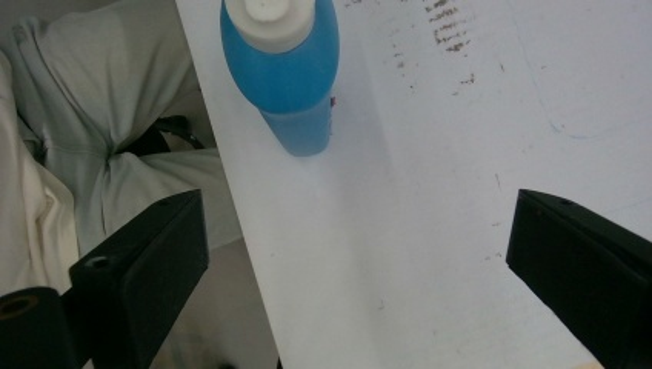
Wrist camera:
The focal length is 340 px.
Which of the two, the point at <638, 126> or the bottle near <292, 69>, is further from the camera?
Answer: the point at <638, 126>
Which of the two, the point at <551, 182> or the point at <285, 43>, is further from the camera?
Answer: the point at <551, 182>
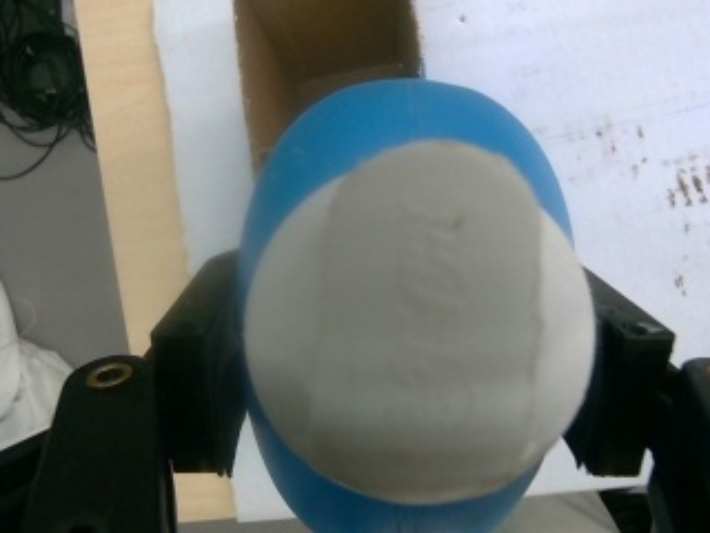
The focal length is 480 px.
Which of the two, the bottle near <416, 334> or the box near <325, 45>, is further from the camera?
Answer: the box
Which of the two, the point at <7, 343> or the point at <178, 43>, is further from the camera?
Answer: the point at <7, 343>
